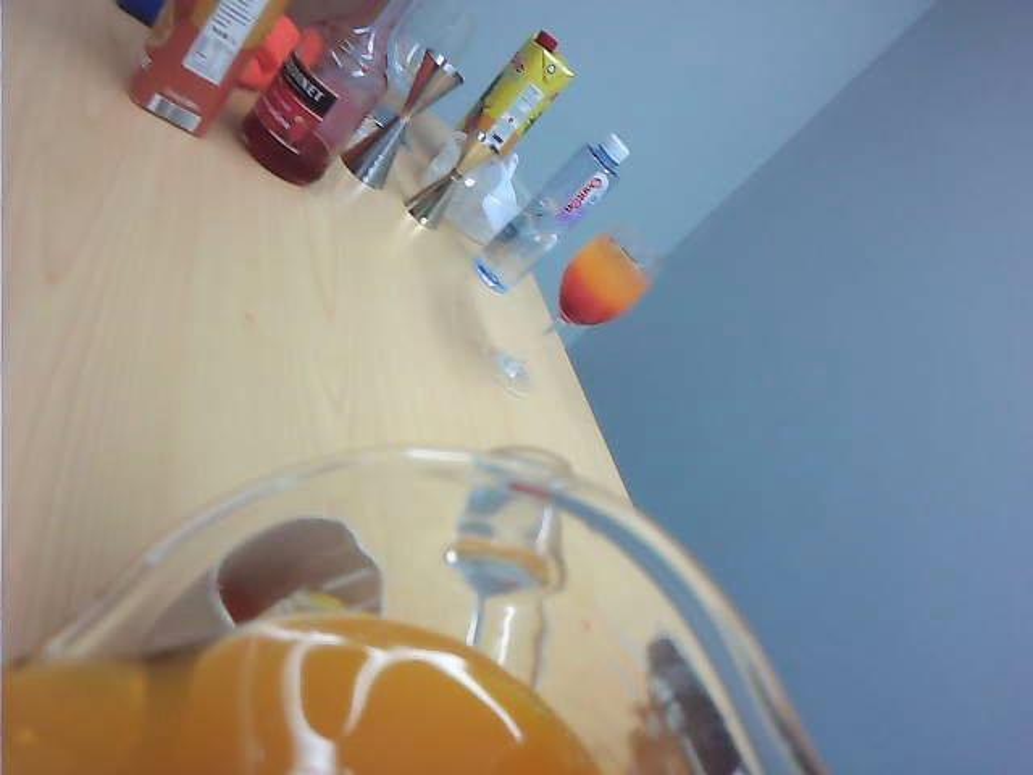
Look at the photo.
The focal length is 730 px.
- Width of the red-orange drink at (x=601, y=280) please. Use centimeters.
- Roughly 9.1 cm.
